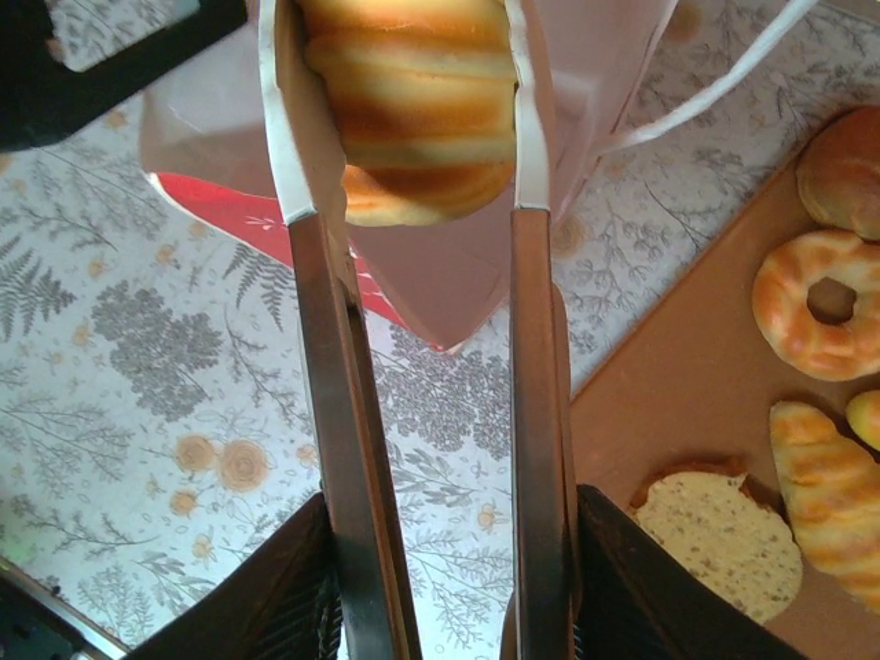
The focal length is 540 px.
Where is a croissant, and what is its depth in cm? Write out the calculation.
Location: (829, 475)
Edge pixels: (816, 409), (853, 594)
Apparent size = sqrt((853 - 816)**2 + (594 - 409)**2) = 189 px
Actual size ~ 11.7 cm
Distance = focal length * actual size / apparent size = 540 * 11.7 / 189 = 33.4 cm
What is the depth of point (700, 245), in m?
0.404
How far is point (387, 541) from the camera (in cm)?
8.1
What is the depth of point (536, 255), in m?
0.093
